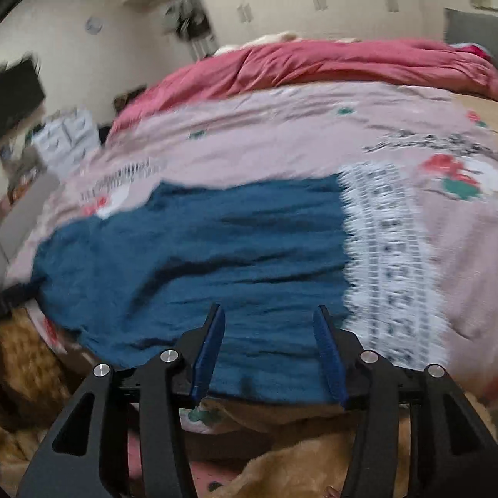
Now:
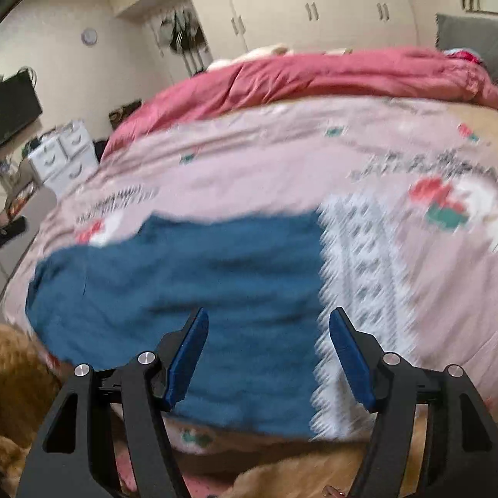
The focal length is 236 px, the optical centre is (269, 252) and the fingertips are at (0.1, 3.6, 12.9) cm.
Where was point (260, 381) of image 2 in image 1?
[276, 342]
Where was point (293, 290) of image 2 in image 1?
[314, 246]
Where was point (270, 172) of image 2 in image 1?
[282, 146]
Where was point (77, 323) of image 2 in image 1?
[84, 294]
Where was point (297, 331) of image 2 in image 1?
[317, 286]
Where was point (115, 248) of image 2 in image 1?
[123, 218]
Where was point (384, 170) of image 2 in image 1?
[396, 145]
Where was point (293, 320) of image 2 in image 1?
[312, 276]
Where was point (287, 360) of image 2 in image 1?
[306, 318]
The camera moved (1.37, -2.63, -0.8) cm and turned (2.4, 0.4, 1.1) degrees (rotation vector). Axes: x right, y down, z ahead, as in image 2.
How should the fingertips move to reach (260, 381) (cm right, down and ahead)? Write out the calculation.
Same point in image 1: (276, 342)
Lens distortion: too large to triangulate
Depth by eye ≈ 14.9 cm
Right of the camera ≈ -0.6 cm
Down from the camera ≈ 9.1 cm
Offset = (right, down, depth) - fingertips = (-0.6, 9.1, 14.9) - (0.1, 3.6, 12.9) = (-0.7, 5.5, 2.0) cm
Between the fingers? no
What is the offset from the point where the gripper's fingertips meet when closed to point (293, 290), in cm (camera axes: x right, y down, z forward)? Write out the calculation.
Same point in image 1: (314, 246)
Lens distortion: small
Without the rotation = (314, 246) rotated by (-2.4, -0.4, -1.1) degrees = (312, 255)
Disparity in y = 255 - 290 = -35 px
Pixels from centre = 255 - 252 = 3 px
Depth = (focal length · move down - pixels from centre · move ahead) / disparity = (236 · (-2.63) - 3 · (-0.8)) / (-35) = (-620.68 - (-2.4)) / (-35) = -618.28 / (-35) = 17.7 cm
Right of the camera = (x - centre x) · depth / focal length = (293 - 269) · 17.7 / 236 = 1.8 cm
Down from the camera = (y - centre y) · depth / focal length = (290 - 252) · 17.7 / 236 = 2.9 cm
Offset = (right, down, depth) - fingertips = (1.8, 2.9, 17.7) - (0.1, 3.6, 12.9) = (1.7, -0.7, 4.8) cm
Between the fingers? no
